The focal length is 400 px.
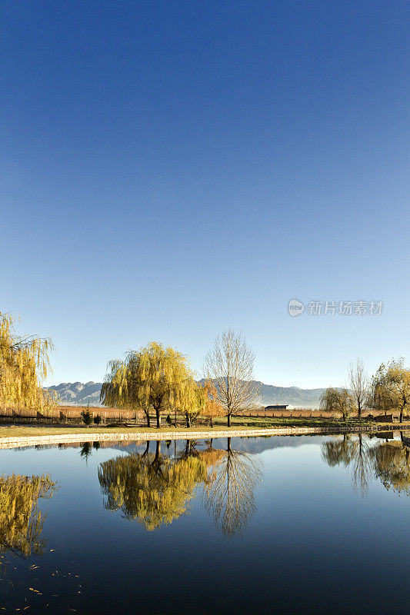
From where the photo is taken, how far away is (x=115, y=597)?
19.0 ft

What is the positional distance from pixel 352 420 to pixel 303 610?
5417 cm

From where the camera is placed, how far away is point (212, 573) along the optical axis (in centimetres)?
671

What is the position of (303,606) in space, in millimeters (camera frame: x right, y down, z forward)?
(1386, 4219, 5684)

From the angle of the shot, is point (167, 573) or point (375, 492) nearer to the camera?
point (167, 573)

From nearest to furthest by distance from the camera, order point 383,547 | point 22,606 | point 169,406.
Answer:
point 22,606 < point 383,547 < point 169,406

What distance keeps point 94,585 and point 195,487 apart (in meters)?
7.74

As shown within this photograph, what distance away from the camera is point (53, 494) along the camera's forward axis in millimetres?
11969

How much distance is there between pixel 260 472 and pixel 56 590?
1216cm

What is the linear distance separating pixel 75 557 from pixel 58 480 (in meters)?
7.27

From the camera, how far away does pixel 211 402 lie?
39938 millimetres

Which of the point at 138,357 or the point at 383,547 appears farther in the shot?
the point at 138,357

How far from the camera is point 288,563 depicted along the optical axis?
7305 mm

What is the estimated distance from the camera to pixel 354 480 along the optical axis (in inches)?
609

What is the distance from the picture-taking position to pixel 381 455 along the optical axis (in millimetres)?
22641

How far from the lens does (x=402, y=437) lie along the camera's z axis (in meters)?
32.5

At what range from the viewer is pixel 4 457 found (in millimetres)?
18219

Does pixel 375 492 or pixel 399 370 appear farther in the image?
pixel 399 370

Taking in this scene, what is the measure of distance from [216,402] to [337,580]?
35759 mm

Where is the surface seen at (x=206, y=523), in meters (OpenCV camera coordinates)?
(0.04, 5.18, 9.70)

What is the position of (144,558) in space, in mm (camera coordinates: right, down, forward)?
(-1104, 4564, 7336)

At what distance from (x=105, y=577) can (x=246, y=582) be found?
2.27 metres

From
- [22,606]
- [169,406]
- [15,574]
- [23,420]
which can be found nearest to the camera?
[22,606]
